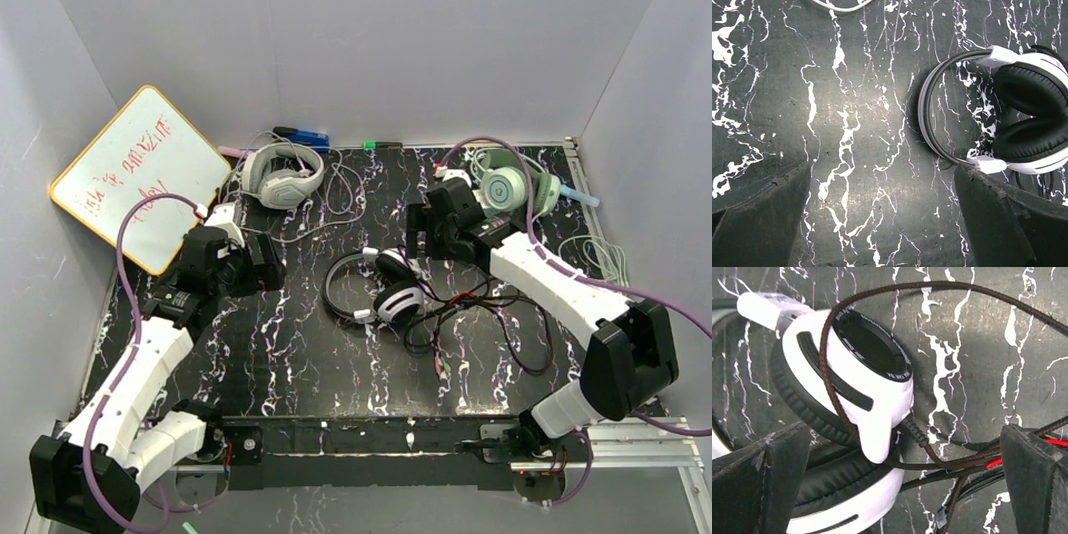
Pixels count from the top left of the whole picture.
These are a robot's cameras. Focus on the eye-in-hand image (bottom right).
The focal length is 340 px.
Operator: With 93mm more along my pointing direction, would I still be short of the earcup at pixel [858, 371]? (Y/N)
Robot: N
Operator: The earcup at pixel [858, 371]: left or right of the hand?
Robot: left
